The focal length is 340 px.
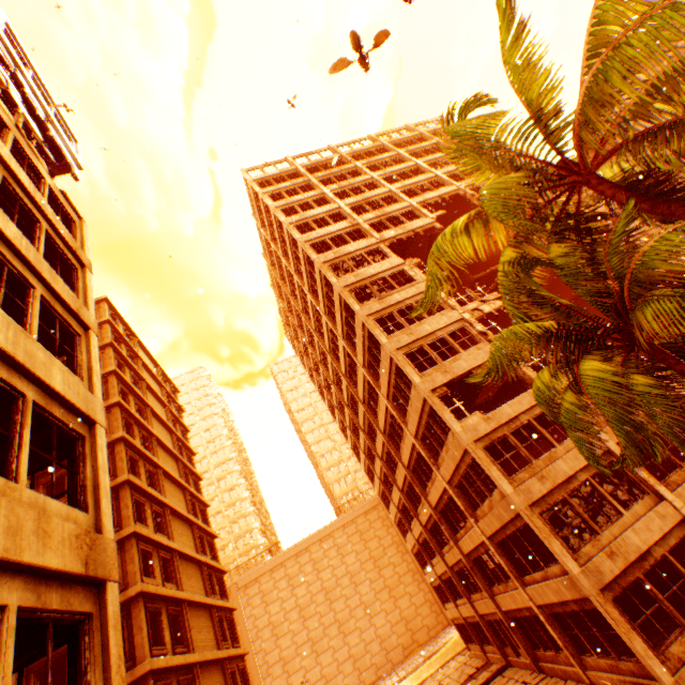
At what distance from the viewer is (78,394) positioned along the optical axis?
6680 millimetres

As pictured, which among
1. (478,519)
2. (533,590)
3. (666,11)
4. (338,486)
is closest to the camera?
(666,11)

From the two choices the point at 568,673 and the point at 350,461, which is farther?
the point at 350,461

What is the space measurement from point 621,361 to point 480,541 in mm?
16559

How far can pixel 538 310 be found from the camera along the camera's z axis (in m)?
5.73

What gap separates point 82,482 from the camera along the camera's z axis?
593cm

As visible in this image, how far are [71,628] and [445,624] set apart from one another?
55.4 m

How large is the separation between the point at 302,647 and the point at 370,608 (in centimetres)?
996

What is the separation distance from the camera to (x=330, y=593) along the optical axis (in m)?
48.2

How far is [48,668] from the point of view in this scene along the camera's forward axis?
390cm

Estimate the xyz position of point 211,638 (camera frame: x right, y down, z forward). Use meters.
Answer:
(-8.45, 19.08, 22.08)

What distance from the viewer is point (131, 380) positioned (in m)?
28.3

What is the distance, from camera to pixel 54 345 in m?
8.41

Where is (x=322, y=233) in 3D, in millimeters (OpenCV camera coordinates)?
(-1506, -8262, 26047)

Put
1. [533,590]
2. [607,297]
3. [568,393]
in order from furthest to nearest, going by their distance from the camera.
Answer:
[533,590] > [607,297] > [568,393]

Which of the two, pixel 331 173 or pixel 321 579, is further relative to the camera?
pixel 321 579

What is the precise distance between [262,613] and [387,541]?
19883 millimetres

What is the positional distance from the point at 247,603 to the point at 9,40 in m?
59.6

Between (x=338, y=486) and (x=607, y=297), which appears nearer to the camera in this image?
(x=607, y=297)

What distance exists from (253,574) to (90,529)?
5489 centimetres

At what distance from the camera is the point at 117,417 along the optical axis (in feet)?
74.5

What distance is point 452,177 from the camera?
31312 millimetres

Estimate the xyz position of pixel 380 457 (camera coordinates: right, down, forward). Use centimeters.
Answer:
(330, 999, 2975)
